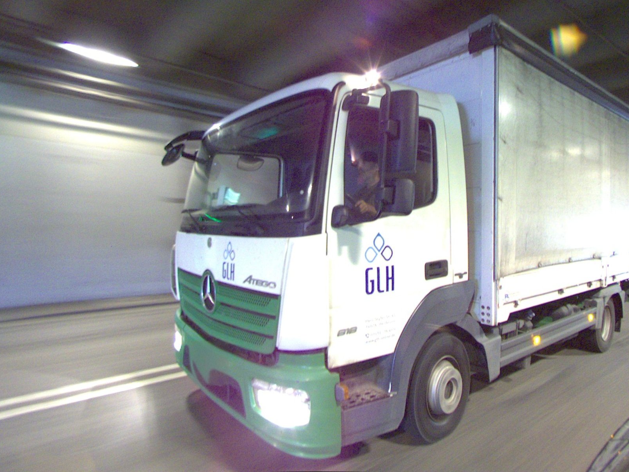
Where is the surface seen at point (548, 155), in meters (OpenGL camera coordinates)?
(2.10, 0.69, -3.46)

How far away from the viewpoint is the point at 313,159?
4.57m

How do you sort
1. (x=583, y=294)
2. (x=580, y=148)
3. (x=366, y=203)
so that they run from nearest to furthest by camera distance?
(x=366, y=203) → (x=580, y=148) → (x=583, y=294)

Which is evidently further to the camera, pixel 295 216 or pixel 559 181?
pixel 559 181

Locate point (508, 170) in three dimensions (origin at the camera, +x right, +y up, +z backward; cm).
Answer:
(154, 50, -305)

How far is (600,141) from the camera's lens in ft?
13.8

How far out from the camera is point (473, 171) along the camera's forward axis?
9.94 ft

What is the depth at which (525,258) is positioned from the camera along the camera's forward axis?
10.5 feet

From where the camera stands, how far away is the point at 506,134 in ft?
9.92

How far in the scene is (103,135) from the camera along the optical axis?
814 centimetres

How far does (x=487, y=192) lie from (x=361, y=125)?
1.50m

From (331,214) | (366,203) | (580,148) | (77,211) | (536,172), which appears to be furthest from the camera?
(77,211)

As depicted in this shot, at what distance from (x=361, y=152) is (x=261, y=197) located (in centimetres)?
107

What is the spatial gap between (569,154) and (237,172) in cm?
332

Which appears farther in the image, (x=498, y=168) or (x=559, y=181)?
(x=559, y=181)

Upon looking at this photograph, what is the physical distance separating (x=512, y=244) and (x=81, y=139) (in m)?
8.12

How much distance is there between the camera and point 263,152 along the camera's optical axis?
4.20 metres

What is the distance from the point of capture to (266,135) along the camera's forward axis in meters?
3.41

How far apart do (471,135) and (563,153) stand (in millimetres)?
1089

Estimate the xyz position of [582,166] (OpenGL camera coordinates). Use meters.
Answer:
(2.76, 0.69, -3.97)

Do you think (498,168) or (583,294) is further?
(583,294)

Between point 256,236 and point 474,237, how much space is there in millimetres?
1673

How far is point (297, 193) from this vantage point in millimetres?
4578
